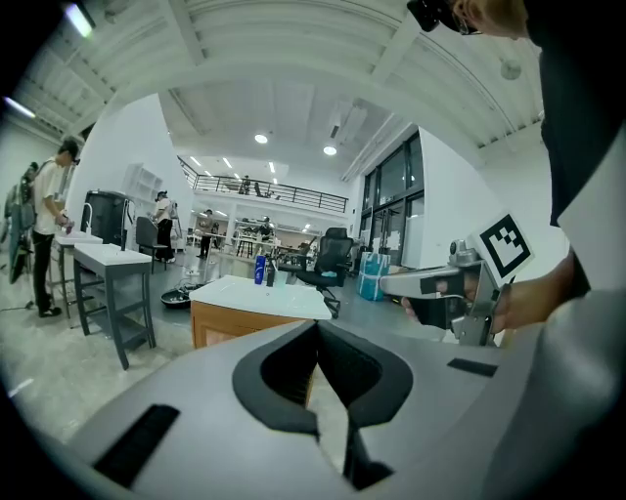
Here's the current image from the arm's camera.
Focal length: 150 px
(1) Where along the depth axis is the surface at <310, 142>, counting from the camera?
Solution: 203.3 inches
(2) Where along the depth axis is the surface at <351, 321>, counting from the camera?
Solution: 61.5 inches
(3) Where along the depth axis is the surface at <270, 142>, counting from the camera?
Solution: 206.4 inches
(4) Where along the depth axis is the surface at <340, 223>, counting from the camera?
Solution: 256.0 inches
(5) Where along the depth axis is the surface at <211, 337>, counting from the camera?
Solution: 19.5 inches
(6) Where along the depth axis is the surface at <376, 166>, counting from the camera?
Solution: 194.3 inches
